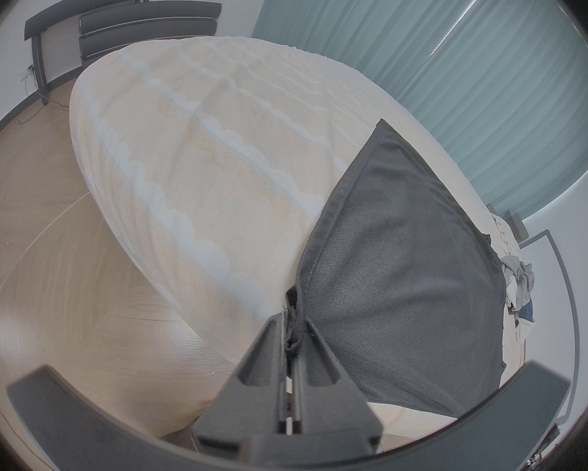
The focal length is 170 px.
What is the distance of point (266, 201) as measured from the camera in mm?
116

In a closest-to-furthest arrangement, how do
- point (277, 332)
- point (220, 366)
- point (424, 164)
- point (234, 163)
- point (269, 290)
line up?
point (277, 332), point (269, 290), point (234, 163), point (424, 164), point (220, 366)

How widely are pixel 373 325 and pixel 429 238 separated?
15.2 centimetres

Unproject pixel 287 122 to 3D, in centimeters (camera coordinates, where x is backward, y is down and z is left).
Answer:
(-16.5, -12.0, 0.6)

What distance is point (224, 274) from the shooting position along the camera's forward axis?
93 millimetres

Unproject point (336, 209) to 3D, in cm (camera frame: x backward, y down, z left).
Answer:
(-13.7, -2.1, -3.4)

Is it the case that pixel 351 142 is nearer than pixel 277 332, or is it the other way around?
pixel 277 332

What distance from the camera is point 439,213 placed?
236 mm

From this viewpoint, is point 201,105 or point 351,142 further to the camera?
point 351,142

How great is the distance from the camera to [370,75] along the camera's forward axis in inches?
41.21

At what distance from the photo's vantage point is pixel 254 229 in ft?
0.35

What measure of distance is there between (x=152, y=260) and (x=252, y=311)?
7.8 centimetres

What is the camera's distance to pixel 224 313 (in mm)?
94

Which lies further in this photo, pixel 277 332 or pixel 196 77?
pixel 196 77

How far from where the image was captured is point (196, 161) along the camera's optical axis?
0.350ft

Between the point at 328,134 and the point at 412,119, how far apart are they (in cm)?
90.6

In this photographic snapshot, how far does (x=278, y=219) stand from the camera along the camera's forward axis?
0.375 ft

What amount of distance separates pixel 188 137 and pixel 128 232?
8.9 cm

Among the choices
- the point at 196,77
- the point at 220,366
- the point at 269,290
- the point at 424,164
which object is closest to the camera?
the point at 269,290

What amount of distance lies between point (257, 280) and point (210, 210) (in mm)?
51

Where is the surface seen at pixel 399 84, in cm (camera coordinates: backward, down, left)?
(-98.3, -118.9, -85.6)

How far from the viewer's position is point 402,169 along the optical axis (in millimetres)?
232

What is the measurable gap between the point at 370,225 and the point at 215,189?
0.13 metres
